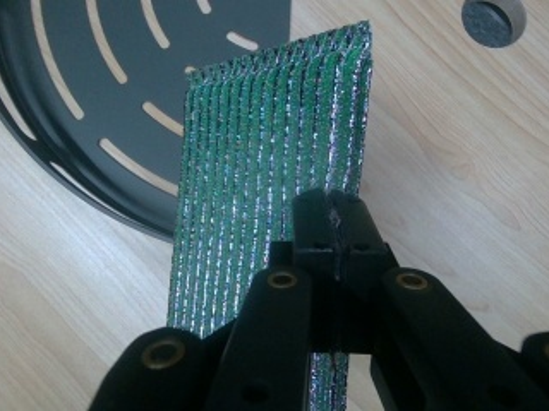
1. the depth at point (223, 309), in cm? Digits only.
14.8
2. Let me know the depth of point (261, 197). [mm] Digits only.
134
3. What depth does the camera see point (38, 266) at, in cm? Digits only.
26.3
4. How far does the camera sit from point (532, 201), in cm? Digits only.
26.2
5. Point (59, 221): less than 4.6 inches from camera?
Nope.
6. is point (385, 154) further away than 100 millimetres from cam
Yep.
